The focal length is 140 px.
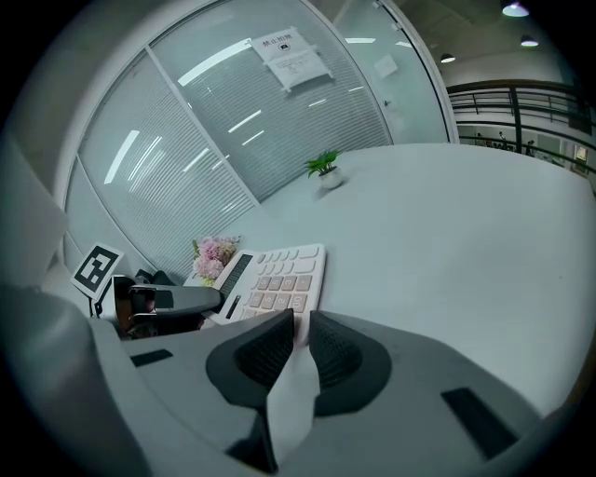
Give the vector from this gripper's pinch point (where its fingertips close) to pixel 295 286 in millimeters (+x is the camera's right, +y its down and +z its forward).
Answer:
(2, -6, 36)

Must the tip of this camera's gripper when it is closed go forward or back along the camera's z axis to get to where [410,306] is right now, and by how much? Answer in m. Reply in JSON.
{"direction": "back", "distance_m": 0.020}

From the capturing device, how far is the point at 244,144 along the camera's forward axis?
2.432ft

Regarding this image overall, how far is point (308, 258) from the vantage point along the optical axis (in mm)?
166

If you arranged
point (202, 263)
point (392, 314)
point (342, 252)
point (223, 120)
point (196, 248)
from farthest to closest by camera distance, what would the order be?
point (223, 120) > point (196, 248) > point (202, 263) > point (342, 252) > point (392, 314)

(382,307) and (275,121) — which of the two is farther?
(275,121)

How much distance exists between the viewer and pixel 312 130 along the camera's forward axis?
776mm

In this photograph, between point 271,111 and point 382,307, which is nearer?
point 382,307

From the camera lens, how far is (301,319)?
12.5 centimetres

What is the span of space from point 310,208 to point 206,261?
291mm

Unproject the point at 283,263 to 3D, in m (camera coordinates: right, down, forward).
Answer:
(-0.022, 0.028, 0.178)

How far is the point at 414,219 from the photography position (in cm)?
14.2

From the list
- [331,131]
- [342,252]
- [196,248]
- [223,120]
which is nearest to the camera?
[342,252]

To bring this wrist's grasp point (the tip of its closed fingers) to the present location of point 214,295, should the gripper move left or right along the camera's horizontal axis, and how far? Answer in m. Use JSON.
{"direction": "left", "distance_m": 0.095}

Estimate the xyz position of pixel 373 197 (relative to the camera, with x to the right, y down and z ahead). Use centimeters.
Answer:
(12.9, -7.8, 22.6)

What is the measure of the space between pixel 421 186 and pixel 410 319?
0.201 meters

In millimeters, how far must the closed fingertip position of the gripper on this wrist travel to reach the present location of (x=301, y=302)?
22

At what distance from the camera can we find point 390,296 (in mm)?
102

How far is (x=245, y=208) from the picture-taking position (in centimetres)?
91.3

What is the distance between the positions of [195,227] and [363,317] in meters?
1.155

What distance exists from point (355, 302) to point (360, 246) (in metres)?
0.071

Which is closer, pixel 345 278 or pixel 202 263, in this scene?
pixel 345 278

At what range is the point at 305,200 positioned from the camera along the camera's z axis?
406 millimetres

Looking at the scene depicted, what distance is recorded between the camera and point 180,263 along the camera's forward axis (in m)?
0.983

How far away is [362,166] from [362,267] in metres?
0.372

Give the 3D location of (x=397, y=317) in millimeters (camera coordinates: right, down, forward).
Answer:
(73, 58, 87)

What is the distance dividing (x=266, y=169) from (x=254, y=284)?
86.3cm
